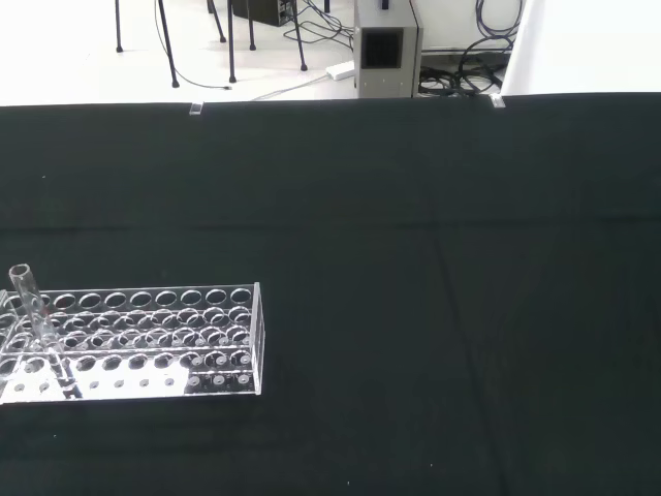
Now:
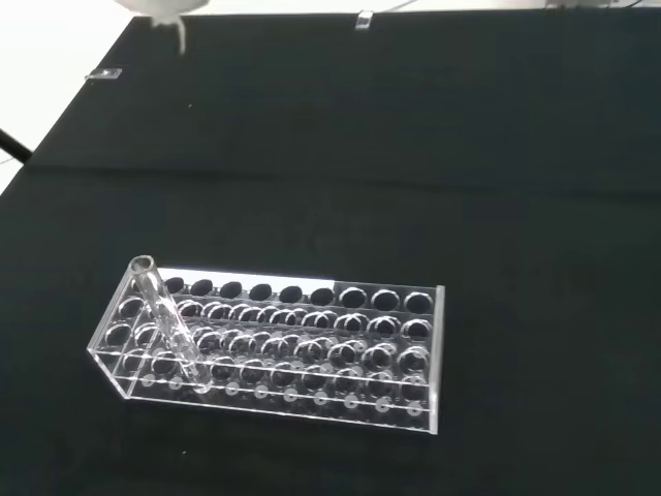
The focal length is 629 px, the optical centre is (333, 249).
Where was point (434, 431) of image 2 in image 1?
[258, 391]
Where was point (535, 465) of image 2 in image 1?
[333, 404]
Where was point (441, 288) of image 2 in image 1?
[257, 284]
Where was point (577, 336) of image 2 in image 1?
[362, 318]
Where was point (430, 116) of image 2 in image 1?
[251, 177]
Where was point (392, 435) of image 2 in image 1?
[227, 401]
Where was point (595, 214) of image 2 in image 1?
[373, 238]
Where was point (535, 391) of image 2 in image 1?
[333, 357]
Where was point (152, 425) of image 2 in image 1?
[24, 420]
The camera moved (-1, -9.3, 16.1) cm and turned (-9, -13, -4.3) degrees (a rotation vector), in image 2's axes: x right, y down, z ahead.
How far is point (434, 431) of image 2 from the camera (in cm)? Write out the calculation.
Same point in image 1: (258, 391)
Lens distortion: small
With the camera's turn undone = (258, 391) rotated by (9, 13, 4.3) degrees = (395, 289)
Parallax in y = 289 - 431 = -142 px
Pixels from centre = 289 - 249 = 40 px
Depth = (focal length * move down - pixels from centre * move ahead) / parallax = (629 * (-9.3) - 40 * 16.1) / (-142) = (-5849.7 - 644) / (-142) = -6493.7 / (-142) = 45.7 cm
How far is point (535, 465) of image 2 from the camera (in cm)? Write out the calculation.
Same point in image 1: (333, 404)
Lens distortion: small
With the camera's turn undone = (333, 404) rotated by (9, 13, 4.3) degrees = (468, 309)
Parallax in y = 309 - 465 = -156 px
Pixels from centre = 309 - 249 = 60 px
Depth = (focal length * move down - pixels from centre * move ahead) / parallax = (629 * (-9.3) - 60 * 16.1) / (-156) = (-5849.7 - 966) / (-156) = -6815.7 / (-156) = 43.7 cm
